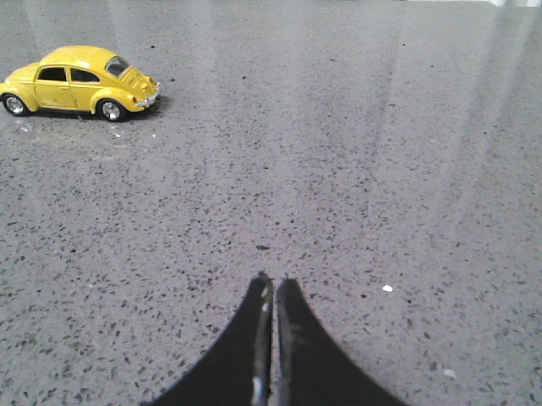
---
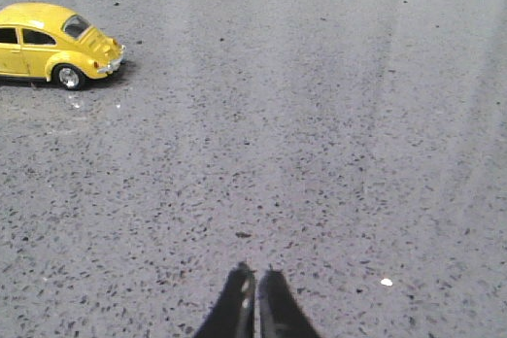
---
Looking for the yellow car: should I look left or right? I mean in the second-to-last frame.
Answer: left
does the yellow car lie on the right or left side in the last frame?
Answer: left
